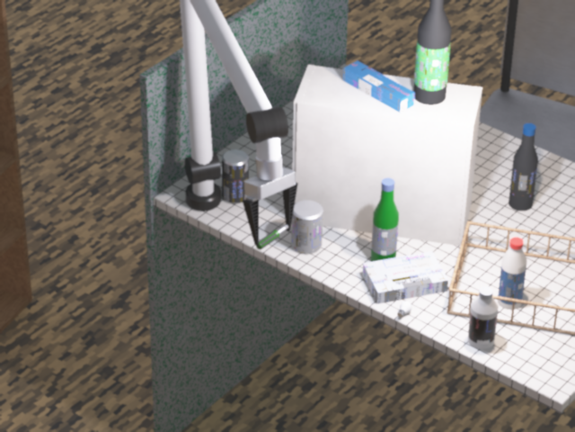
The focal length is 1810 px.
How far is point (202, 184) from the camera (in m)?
4.399
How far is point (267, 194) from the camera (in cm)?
385.4
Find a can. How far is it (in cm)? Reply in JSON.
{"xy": [306, 227], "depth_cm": 425.1}
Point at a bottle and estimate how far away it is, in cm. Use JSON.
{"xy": [512, 274], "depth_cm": 409.0}
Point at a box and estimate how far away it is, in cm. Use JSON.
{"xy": [404, 277], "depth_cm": 418.4}
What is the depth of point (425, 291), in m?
4.180
